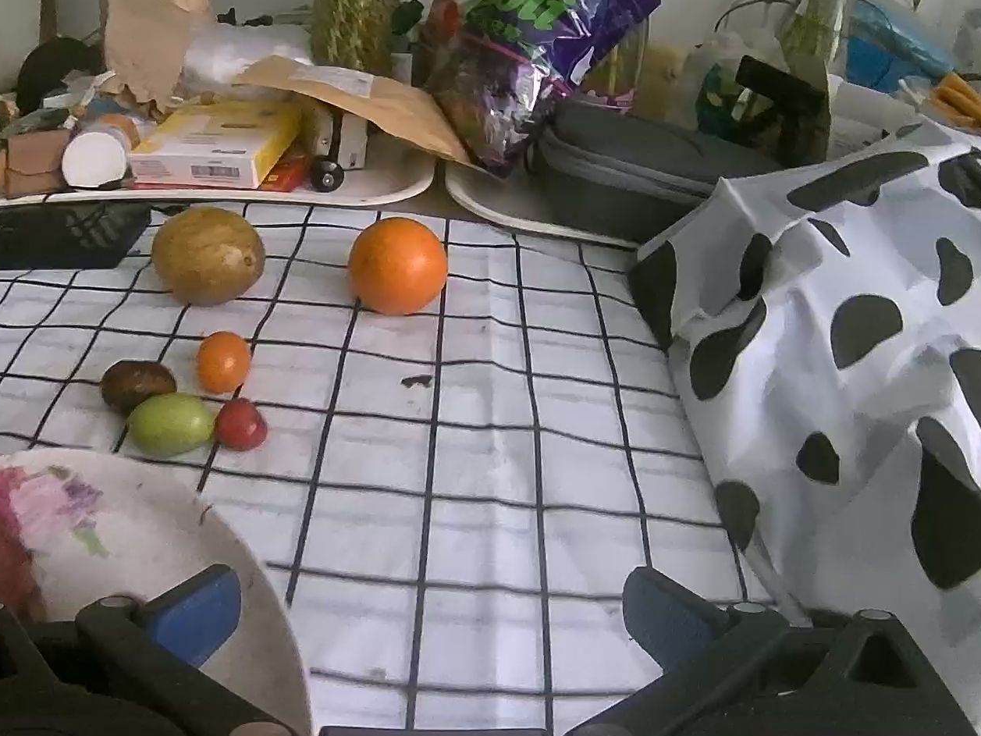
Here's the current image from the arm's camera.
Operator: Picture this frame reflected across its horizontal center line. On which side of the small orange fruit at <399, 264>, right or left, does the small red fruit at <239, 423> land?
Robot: left
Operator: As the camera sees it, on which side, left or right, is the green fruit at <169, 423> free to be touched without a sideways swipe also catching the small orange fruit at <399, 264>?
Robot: left
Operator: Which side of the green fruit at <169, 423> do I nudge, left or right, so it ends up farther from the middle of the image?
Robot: right
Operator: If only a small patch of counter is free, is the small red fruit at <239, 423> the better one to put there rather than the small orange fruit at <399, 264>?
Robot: yes
